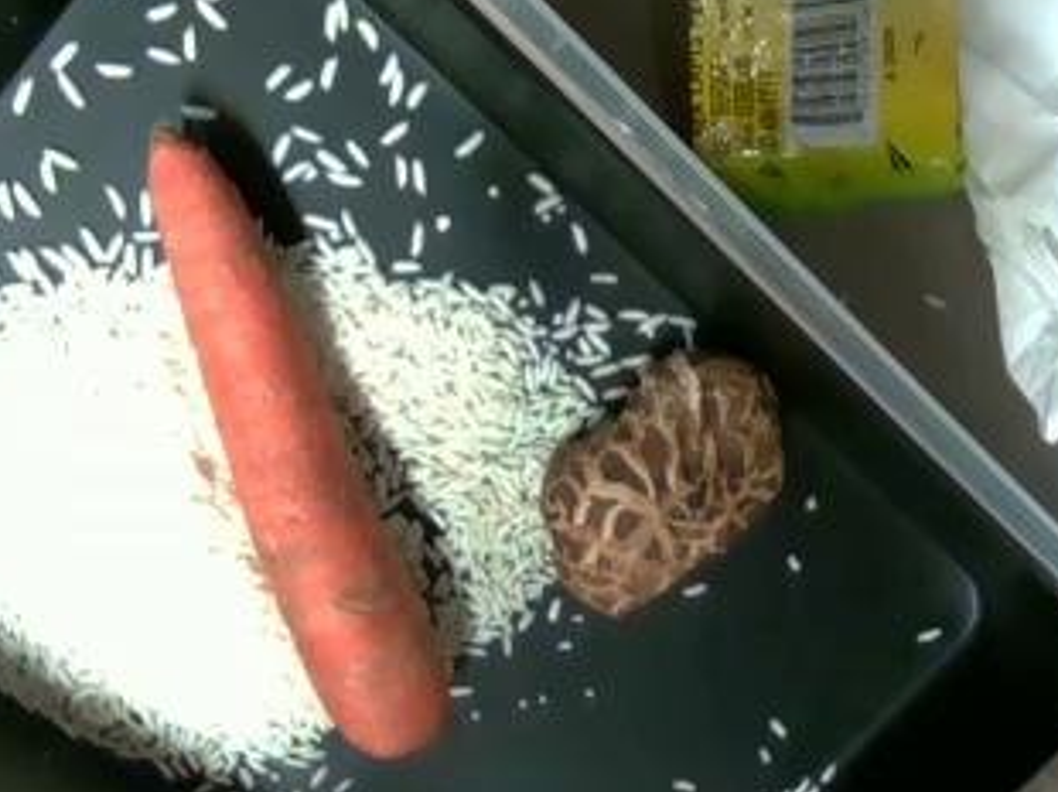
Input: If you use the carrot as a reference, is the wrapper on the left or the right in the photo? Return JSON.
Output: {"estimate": "right"}
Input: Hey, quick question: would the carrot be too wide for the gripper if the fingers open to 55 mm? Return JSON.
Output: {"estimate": false}
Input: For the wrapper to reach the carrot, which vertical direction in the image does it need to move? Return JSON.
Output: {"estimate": "down"}
